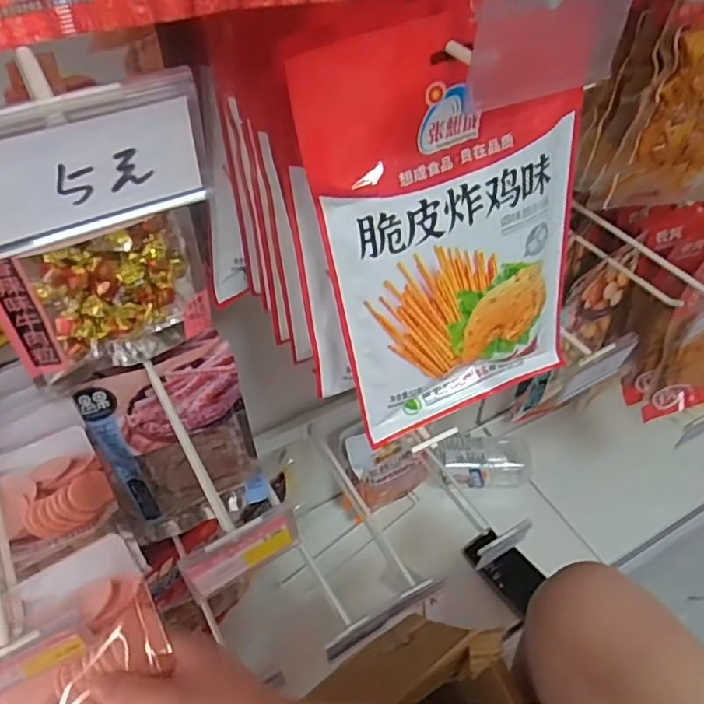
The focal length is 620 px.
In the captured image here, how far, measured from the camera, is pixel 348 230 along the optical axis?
34.1cm

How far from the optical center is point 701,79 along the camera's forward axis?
0.491 metres

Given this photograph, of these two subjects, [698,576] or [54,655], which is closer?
[54,655]

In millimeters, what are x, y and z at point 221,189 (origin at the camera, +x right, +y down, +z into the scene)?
(-100, -124, 472)

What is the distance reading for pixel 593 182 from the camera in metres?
0.588

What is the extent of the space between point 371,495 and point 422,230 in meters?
0.729

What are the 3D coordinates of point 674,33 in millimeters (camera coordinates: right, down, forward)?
(239, -235, 453)

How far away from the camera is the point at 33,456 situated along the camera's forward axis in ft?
1.688

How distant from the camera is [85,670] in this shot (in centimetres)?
42.8

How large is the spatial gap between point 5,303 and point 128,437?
216 mm

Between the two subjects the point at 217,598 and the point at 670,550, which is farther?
the point at 670,550

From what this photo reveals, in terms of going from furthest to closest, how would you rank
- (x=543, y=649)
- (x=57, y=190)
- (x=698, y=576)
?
(x=698, y=576) → (x=543, y=649) → (x=57, y=190)

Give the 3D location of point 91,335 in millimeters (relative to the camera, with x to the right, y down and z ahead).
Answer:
(-197, -12, 468)

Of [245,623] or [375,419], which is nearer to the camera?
[375,419]

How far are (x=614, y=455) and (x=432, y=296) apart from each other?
1.065 metres

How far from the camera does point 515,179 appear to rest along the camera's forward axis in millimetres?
356

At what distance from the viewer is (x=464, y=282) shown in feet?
1.252

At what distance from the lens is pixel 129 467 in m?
0.637

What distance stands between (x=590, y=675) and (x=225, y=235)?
50.3cm

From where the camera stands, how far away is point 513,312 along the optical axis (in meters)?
0.418

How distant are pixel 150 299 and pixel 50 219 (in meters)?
0.277

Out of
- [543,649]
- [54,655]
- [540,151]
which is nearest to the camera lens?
[540,151]

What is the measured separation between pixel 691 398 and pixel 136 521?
2.387 ft
